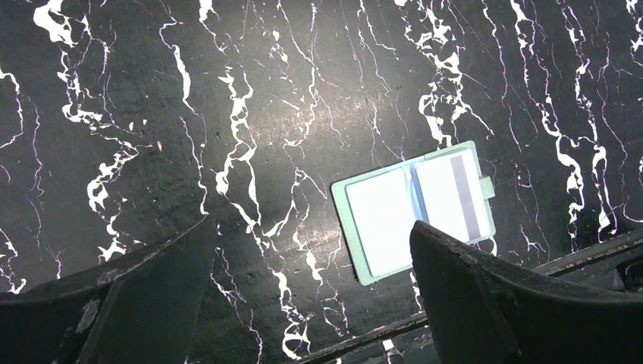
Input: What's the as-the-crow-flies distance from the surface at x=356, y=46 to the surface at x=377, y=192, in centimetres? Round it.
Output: 14 cm
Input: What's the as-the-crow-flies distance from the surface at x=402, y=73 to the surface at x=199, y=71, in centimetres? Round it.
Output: 20 cm
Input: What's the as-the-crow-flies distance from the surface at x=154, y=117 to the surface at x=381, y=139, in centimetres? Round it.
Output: 21 cm
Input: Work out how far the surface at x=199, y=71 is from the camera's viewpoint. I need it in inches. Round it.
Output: 12 in
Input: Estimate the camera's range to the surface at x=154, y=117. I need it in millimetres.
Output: 289 mm
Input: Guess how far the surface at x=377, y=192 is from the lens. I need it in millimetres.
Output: 323 mm
